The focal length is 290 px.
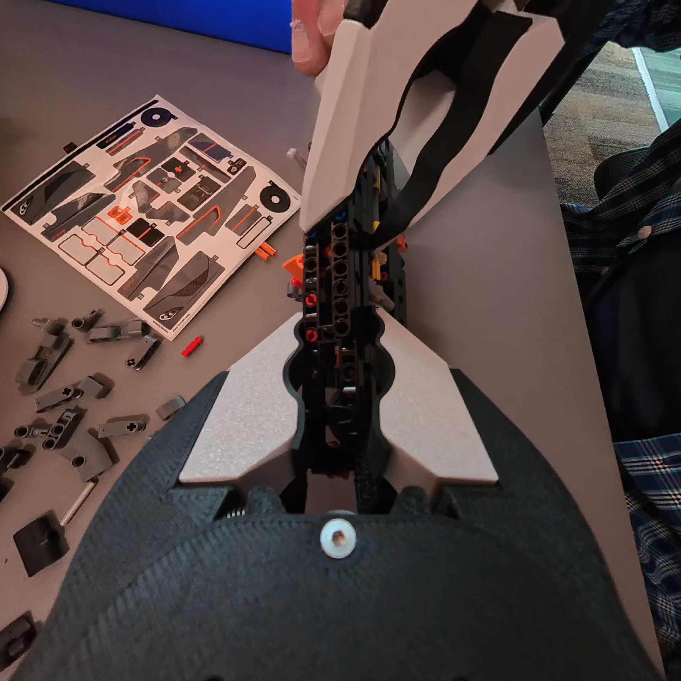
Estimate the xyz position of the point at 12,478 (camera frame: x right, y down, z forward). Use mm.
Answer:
(-186, 78, 162)

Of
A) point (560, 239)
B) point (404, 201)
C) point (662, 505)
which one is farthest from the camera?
point (560, 239)

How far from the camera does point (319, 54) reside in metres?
0.104

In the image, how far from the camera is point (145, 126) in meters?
0.231

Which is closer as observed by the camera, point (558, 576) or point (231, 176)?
point (558, 576)

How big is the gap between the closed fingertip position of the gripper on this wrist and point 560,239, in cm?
23.4

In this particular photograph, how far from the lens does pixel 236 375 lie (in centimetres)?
9.1

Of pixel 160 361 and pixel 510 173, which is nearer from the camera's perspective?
pixel 160 361

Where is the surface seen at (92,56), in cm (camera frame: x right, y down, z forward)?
(-22.0, -25.2, 25.3)

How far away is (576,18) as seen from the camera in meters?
0.100

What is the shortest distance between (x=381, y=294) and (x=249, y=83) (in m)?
0.264

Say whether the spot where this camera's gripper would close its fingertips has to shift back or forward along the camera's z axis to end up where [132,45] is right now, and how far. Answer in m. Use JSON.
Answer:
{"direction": "forward", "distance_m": 0.111}

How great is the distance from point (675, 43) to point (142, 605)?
1.392 feet

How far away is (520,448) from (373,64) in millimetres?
111

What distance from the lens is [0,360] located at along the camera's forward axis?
0.178m

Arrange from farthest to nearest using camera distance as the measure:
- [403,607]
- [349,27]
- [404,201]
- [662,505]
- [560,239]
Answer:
1. [560,239]
2. [662,505]
3. [404,201]
4. [349,27]
5. [403,607]

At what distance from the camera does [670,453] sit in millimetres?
183

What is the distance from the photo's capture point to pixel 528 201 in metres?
0.263

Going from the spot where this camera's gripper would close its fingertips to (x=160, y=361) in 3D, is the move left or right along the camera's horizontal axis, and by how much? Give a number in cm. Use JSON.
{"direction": "left", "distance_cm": 11.9}

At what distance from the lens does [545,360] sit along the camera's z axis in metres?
0.220

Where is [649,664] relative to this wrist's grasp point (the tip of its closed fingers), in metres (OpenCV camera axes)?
(0.043, 0.061, -0.111)

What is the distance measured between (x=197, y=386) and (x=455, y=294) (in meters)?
0.201

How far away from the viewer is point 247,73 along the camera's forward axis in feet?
0.881

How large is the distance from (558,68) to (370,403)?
0.495ft

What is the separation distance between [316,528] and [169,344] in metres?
0.183

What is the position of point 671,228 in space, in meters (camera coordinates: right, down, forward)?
(0.251, -0.085, 0.216)

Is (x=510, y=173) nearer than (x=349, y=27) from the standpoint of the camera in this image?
No
